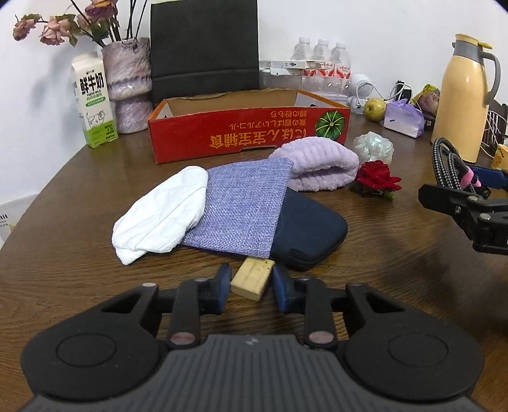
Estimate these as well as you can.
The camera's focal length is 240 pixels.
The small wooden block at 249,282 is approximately 0.02m in width.
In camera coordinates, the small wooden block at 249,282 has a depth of 0.15m.
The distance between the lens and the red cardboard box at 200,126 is 0.32m.
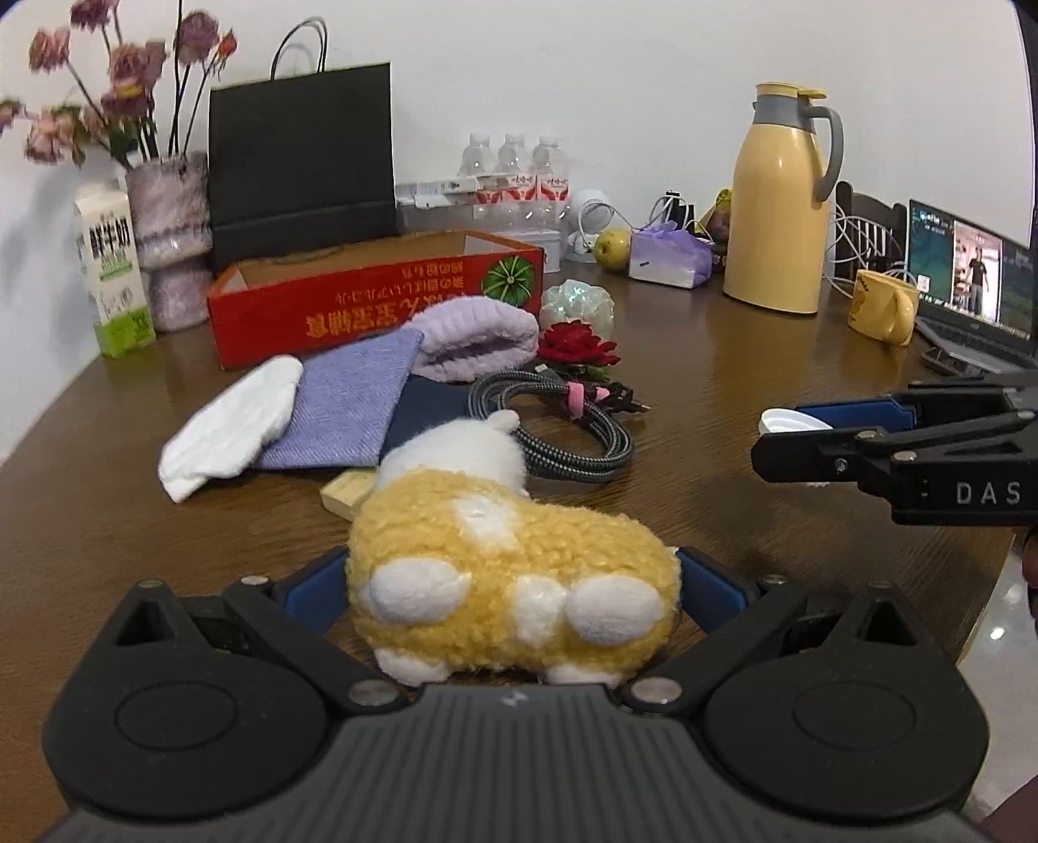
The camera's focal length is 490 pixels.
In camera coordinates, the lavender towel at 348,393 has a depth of 0.25m.
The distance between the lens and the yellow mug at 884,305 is 0.46m.
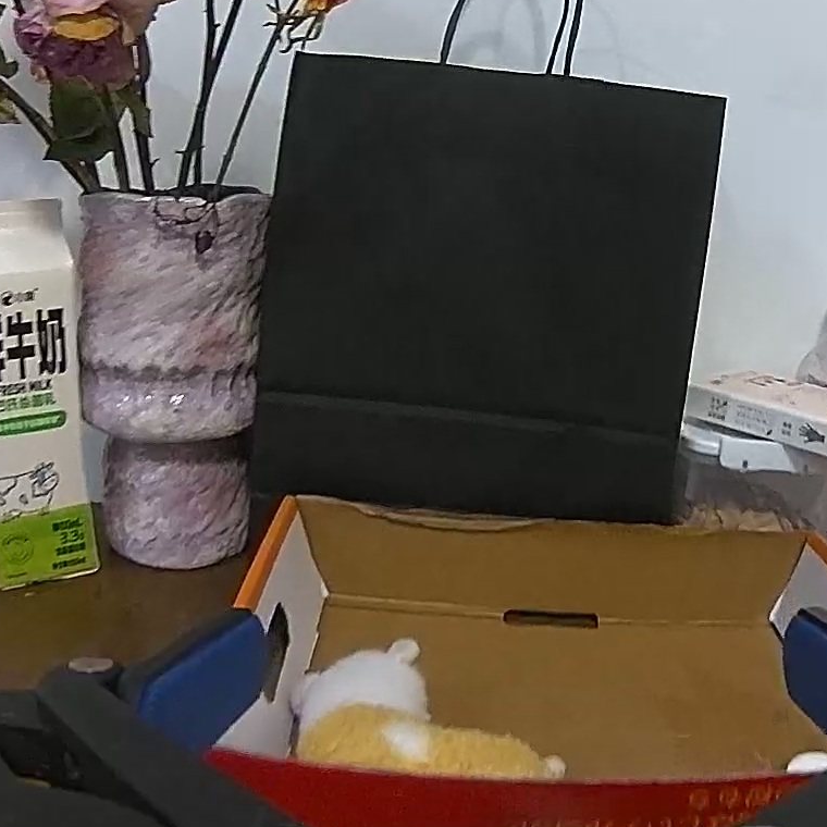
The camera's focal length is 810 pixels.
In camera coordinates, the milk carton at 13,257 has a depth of 0.39m.
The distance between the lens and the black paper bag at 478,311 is 0.46m.
